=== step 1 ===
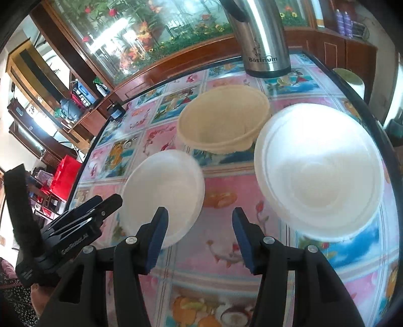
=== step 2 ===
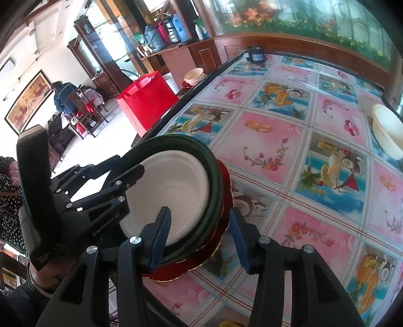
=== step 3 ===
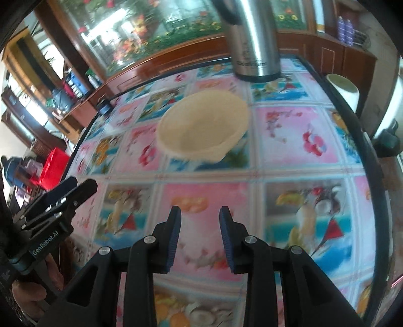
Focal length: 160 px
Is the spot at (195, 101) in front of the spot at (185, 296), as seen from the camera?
no
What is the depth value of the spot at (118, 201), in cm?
25.1
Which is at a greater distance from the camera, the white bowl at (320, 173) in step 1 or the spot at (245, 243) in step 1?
white bowl at (320, 173) in step 1
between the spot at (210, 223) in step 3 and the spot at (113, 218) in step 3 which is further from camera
spot at (113, 218) in step 3
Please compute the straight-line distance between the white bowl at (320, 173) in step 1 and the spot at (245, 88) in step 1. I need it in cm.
17.4
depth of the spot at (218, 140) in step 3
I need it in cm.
24.4
